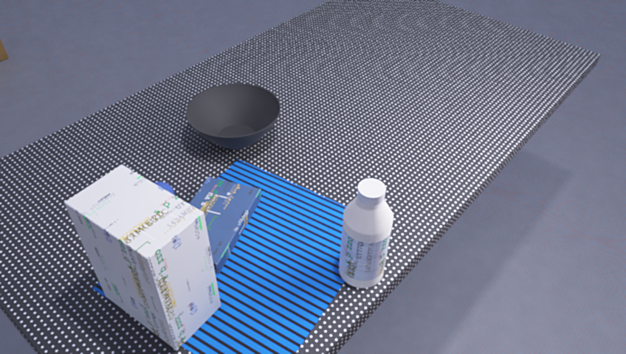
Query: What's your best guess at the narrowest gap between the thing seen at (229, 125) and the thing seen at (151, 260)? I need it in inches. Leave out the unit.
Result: 8
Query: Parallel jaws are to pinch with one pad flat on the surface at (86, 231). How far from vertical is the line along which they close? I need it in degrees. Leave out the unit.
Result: 90
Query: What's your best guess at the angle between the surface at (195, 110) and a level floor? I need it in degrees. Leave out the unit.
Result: 60
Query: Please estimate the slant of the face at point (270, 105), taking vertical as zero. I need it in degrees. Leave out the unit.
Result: 32
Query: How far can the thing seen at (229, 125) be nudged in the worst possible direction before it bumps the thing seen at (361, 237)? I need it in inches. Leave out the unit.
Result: 9
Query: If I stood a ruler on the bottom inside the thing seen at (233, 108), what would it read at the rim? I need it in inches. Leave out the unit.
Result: 2
